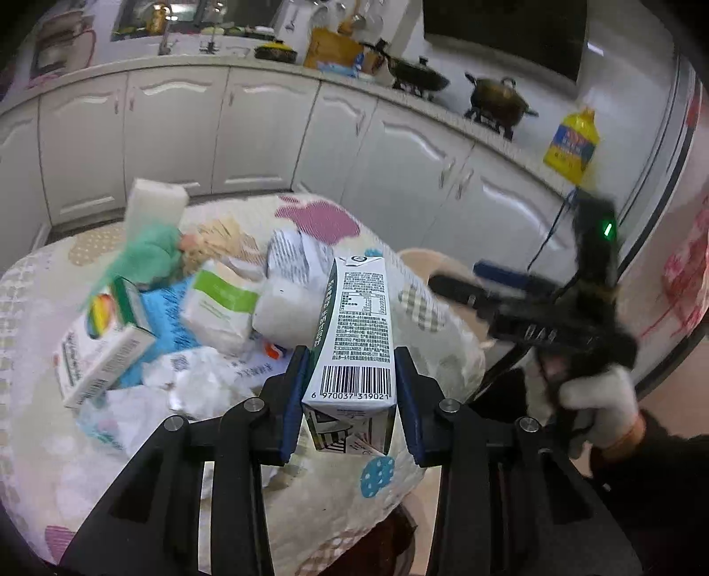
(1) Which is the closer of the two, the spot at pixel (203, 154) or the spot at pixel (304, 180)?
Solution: Weighing the spot at pixel (203, 154) against the spot at pixel (304, 180) for camera distance, the nearer is the spot at pixel (203, 154).
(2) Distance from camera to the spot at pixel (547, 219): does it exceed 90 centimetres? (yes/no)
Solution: No
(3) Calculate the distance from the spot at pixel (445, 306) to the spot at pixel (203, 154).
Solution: From the spot at pixel (445, 306) to the spot at pixel (203, 154) it is 125.6 centimetres.
